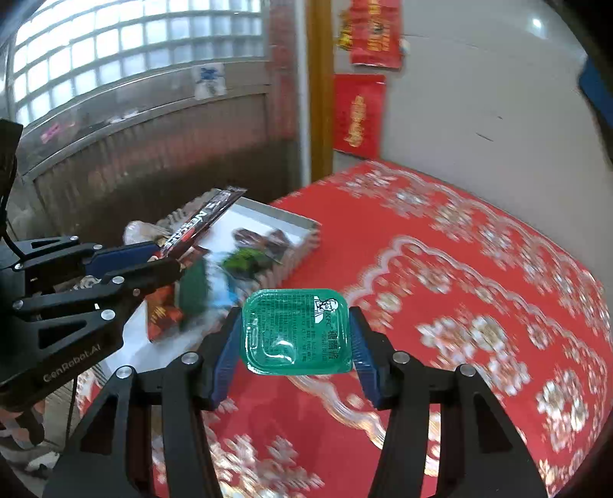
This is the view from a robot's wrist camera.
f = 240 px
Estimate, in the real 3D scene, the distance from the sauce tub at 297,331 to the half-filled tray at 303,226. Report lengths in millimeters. 233
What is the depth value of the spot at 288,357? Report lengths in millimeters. 98
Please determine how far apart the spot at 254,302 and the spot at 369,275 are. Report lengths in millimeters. 212
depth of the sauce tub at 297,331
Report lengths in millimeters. 104
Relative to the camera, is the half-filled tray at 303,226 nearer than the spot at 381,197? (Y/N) Y
